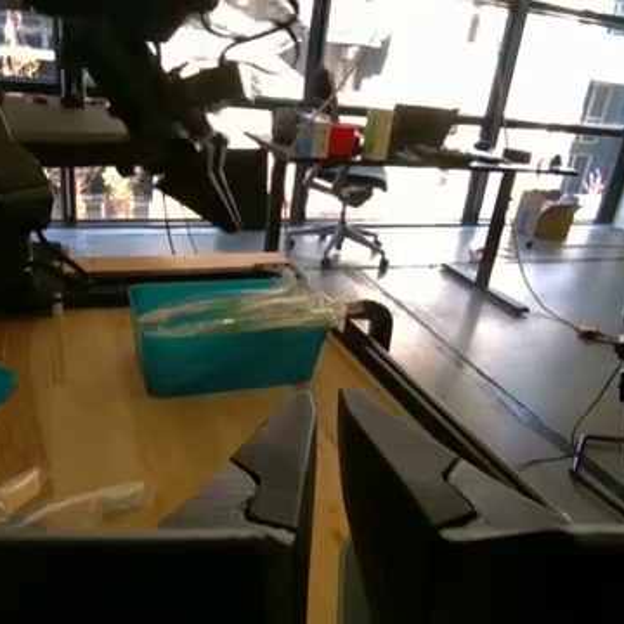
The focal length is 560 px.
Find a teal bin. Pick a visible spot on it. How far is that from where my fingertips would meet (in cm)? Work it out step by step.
Where the fingertips would meet: at (334, 407), depth ≈ 10.9 cm
Teal bin: at (193, 364), depth ≈ 51.6 cm
Ahead = object depth - fingertip depth = 51.6 - 10.9 = 40.7 cm
Right of the fingertips ≈ -9.0 cm
Down from the fingertips ≈ 3.0 cm
Distance = sqrt(ahead^2 + right^2 + down^2) = sqrt(40.7^2 + (-9.0)^2 + 3.0^2) = 41.8 cm
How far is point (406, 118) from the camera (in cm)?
250.5
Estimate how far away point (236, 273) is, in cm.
79.7
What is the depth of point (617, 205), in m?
4.918
